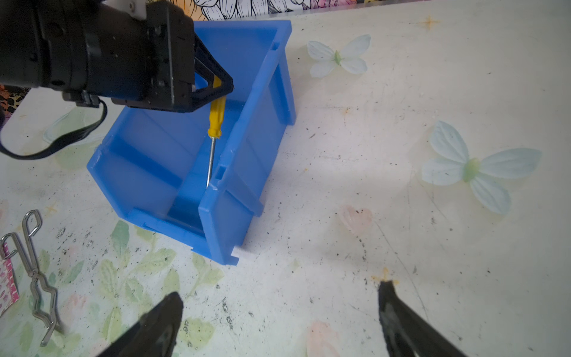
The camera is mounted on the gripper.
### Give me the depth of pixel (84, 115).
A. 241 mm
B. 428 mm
B

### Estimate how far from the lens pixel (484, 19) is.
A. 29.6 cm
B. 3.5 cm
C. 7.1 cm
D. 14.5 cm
A

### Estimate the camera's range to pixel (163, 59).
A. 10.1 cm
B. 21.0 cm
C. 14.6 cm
C

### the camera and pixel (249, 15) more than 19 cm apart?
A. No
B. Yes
B

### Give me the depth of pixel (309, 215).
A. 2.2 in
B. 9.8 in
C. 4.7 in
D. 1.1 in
B

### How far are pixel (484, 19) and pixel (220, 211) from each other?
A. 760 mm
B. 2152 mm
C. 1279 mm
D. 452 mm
D

